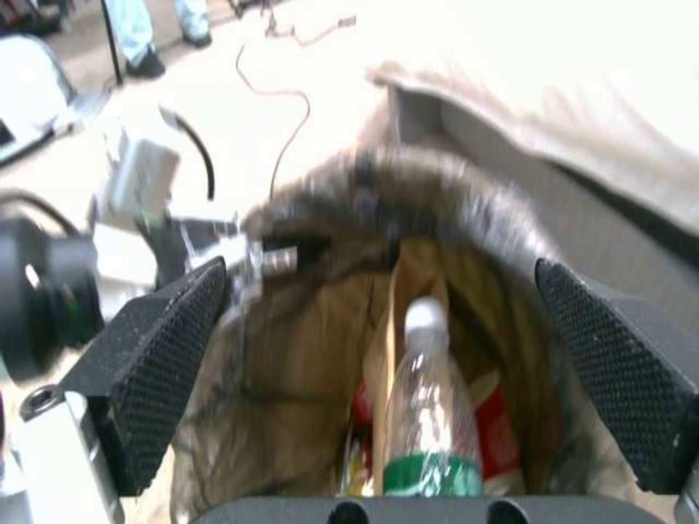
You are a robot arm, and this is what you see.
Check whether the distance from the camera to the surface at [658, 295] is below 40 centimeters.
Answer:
No.
